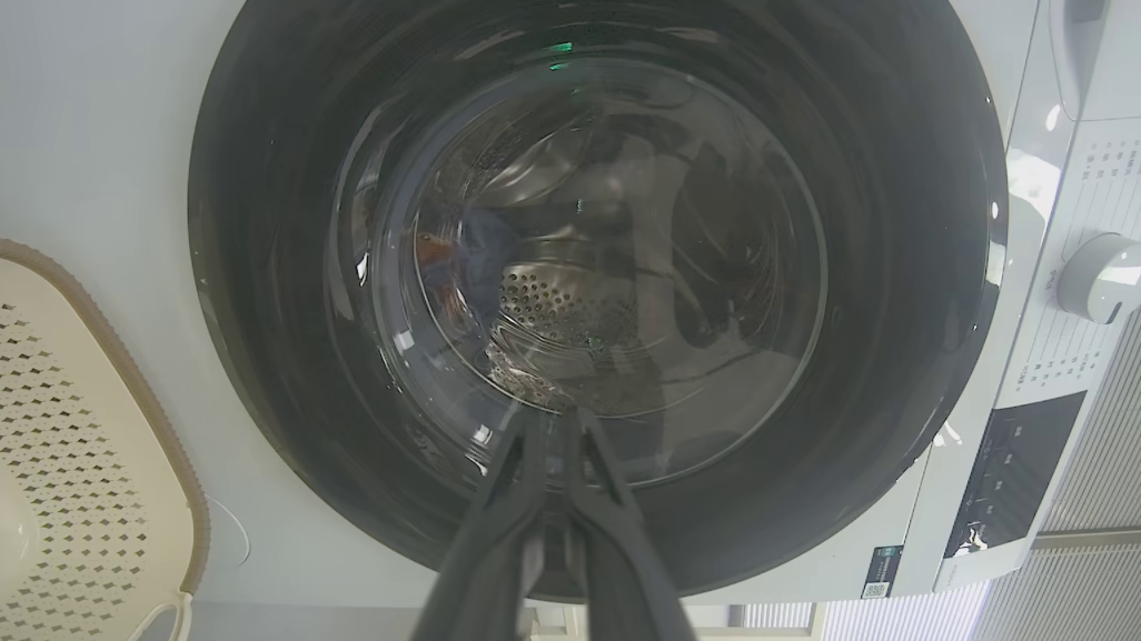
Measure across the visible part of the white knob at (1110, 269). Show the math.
Actual size ≈ 5.4 cm
Endpoints: (1092, 320), (1123, 236)
Size in pixels = √((1123 - 1092)² + (320 - 236)²) = 90 px
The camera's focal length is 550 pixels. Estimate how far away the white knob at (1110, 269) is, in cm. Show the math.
Distance = focal length · actual size / size in pixels = 550 · 5.4 / 90 = 33.0 cm
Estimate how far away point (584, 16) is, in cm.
29.4
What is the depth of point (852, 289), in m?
0.351
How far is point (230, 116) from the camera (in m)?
0.318
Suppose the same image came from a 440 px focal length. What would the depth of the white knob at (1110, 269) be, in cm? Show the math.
Distance = focal length · actual size / size in pixels = 440 · 5.4 / 90 = 26.4 cm
